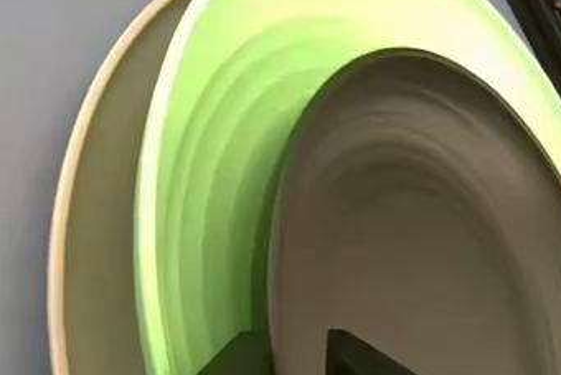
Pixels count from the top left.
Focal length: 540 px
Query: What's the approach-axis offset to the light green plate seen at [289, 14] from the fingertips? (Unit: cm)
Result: 8.8 cm along the approach axis.
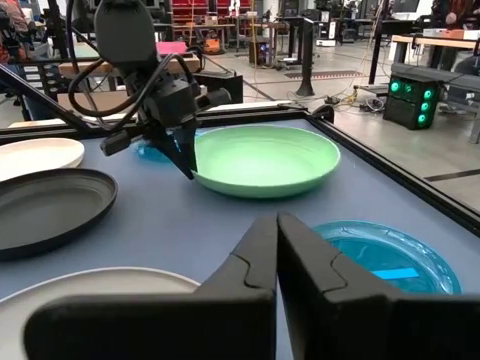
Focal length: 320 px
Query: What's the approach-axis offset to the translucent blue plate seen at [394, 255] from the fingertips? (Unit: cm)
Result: 20.1 cm along the approach axis.
